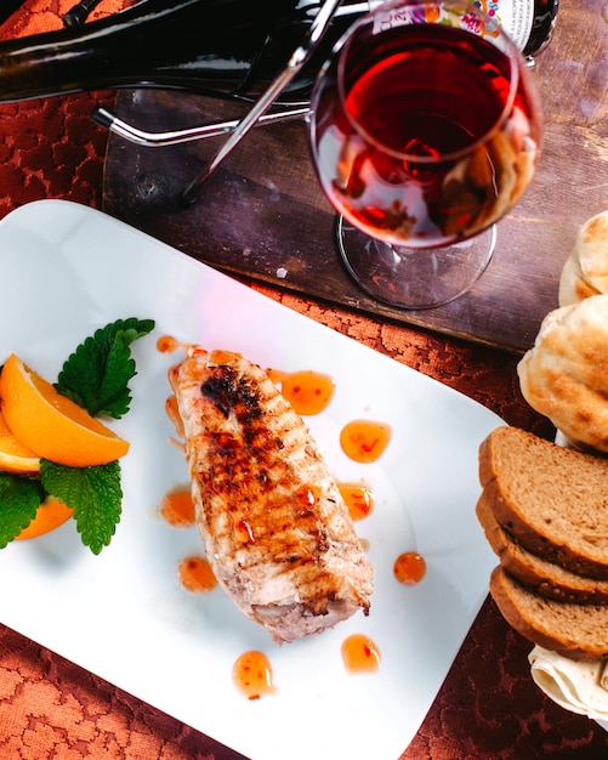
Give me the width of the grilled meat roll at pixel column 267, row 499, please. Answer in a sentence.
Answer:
My estimate is 0.067 m.
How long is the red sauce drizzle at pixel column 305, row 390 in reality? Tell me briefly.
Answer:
0.035 m, roughly.
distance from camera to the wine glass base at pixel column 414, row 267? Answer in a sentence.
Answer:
The depth is 0.660 m.
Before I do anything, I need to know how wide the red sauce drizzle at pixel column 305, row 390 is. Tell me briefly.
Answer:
Close to 0.024 m.
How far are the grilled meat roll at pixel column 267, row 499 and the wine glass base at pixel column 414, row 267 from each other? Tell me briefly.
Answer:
Roughly 0.146 m.
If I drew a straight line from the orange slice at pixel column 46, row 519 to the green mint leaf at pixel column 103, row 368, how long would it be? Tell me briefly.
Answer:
Estimated: 0.081 m.
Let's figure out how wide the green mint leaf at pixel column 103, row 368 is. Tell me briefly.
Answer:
0.035 m, roughly.
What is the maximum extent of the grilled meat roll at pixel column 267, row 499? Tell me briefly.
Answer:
Best guess, 0.147 m.
